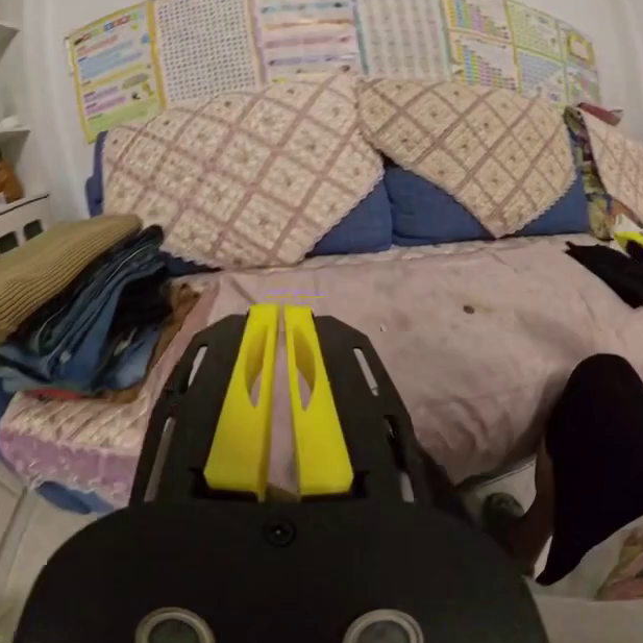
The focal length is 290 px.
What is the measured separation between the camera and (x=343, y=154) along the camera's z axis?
46.25 inches

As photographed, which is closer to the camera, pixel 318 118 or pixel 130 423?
pixel 130 423

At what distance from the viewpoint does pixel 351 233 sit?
1260 millimetres

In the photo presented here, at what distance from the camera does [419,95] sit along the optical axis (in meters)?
1.147

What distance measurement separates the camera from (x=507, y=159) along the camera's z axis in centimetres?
120.8

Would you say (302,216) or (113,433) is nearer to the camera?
(113,433)

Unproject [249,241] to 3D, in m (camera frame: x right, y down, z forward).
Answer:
(-0.299, -0.340, 1.189)

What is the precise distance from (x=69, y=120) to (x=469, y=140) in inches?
98.20

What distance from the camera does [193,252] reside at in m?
1.173

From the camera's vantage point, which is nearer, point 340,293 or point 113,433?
point 113,433

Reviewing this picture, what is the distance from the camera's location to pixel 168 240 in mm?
1138

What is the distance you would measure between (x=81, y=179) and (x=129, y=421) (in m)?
1.883

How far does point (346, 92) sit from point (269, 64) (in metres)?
0.639

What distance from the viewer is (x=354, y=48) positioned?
1330 mm

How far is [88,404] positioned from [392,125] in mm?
1621

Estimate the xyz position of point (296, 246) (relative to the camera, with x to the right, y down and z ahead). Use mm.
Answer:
(-102, -317, 1217)

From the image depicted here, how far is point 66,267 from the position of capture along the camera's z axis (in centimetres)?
47.2

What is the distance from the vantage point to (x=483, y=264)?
113.0cm

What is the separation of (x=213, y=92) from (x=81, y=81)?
3.338ft

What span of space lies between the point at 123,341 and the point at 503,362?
41.31 inches

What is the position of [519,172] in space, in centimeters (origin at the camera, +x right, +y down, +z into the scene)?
(104.4, -73.7, 122.2)
